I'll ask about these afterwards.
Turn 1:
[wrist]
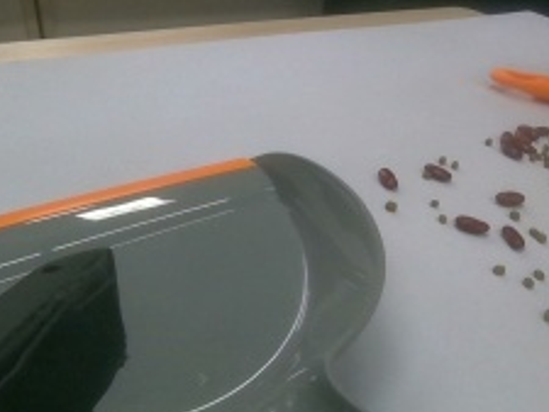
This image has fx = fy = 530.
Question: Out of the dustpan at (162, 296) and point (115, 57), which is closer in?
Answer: the dustpan at (162, 296)

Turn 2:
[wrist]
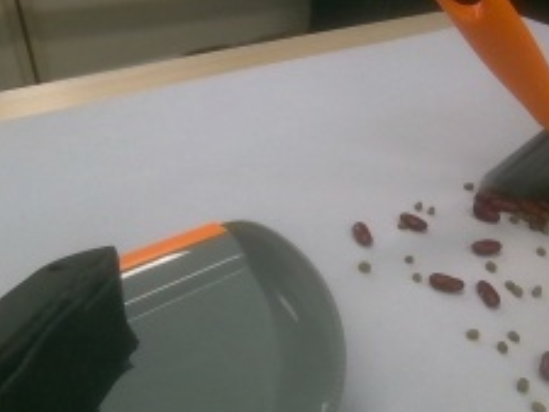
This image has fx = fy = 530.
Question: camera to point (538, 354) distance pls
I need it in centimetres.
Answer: 21.6 centimetres

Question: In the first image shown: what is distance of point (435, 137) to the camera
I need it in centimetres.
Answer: 33.4 centimetres

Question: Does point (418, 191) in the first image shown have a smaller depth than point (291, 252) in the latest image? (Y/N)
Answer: N

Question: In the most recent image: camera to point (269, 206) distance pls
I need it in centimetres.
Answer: 30.1 centimetres

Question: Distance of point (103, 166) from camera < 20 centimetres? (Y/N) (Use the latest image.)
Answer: N

